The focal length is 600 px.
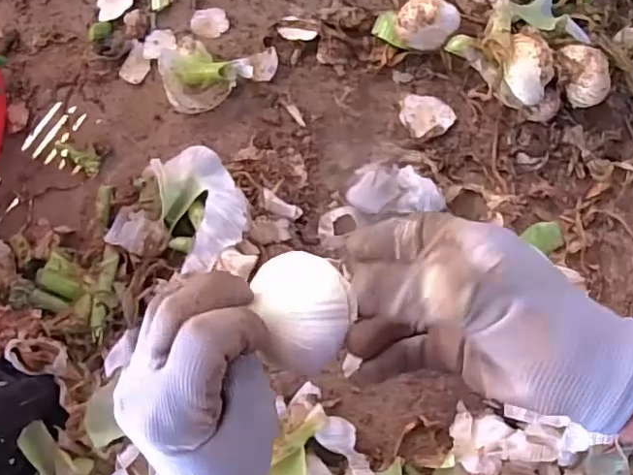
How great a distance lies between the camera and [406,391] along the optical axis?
50.7 centimetres

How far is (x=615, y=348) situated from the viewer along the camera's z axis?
0.23m

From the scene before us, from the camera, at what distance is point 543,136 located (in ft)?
1.60

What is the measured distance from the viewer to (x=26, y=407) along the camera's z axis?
0.43m

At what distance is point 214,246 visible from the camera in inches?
19.07

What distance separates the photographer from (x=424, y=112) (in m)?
0.50

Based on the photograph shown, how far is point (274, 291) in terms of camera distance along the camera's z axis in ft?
0.94
